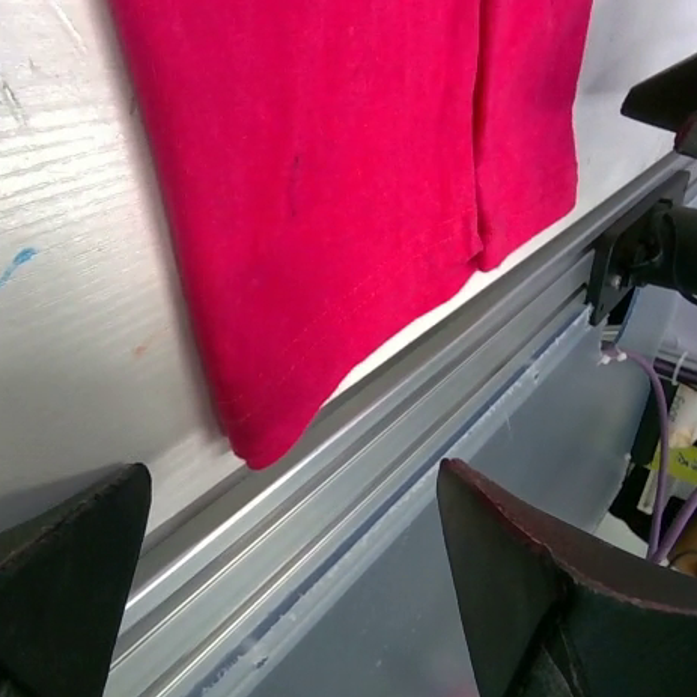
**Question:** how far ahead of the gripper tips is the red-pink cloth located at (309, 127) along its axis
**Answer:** 6.3 cm.

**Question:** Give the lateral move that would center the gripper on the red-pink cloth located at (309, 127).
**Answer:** 0.5 cm to the right.

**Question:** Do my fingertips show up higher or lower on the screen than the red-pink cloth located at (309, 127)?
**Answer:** Lower.

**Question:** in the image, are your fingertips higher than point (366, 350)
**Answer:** No.

